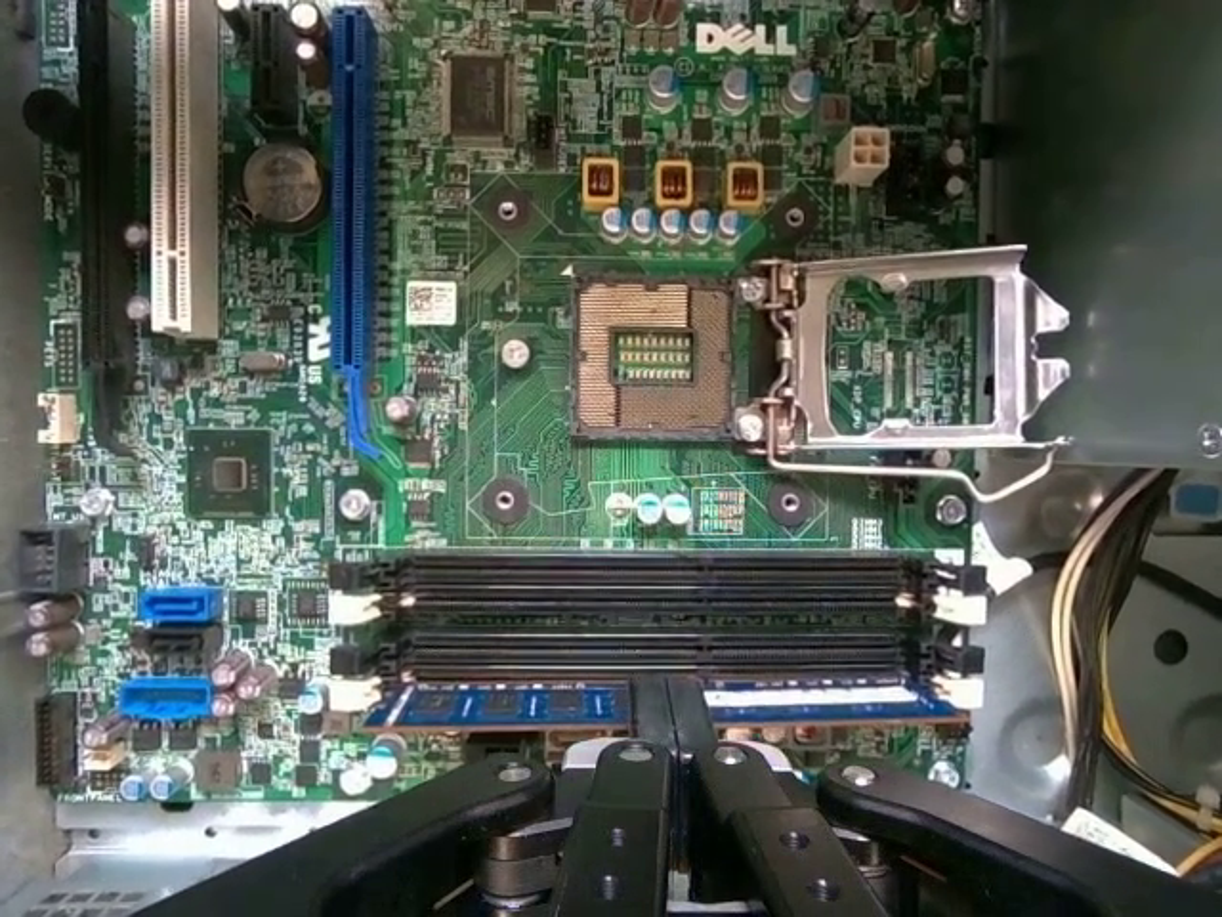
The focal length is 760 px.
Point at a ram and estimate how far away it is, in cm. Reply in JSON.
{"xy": [518, 702], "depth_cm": 18.1}
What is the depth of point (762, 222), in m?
0.198
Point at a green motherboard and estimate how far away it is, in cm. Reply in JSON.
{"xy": [518, 461], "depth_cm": 19.7}
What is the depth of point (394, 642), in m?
0.186
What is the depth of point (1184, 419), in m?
0.140
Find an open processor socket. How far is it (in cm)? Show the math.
Pixel: (653, 352)
Edges: (575, 360), (732, 360)
Size in pixels = 732 - 575 = 157 px
Physical size: about 4.1 cm
Depth = focal length * physical size / size in pixels = 760 * 4.1 / 157 = 19.8 cm
